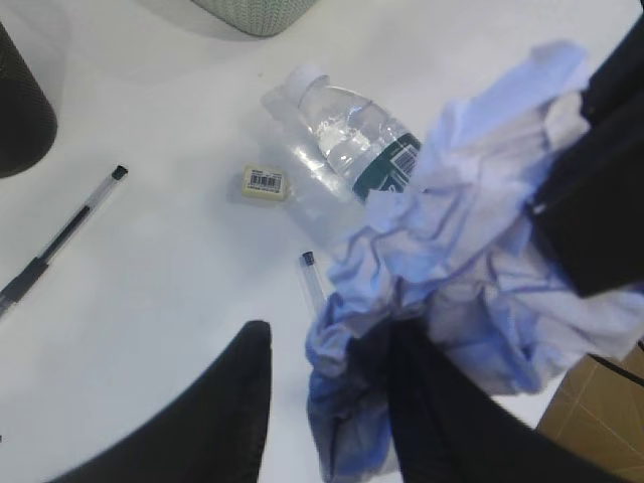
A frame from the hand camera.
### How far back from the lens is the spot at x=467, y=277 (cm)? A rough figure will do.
Approx. 10 cm

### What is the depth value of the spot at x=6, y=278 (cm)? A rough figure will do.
Approx. 32 cm

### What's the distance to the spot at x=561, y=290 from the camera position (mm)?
Approx. 90 mm

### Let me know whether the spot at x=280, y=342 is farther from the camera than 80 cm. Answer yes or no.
No

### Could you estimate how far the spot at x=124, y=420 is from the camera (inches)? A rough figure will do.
Approx. 12 in

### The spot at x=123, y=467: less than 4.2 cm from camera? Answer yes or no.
No

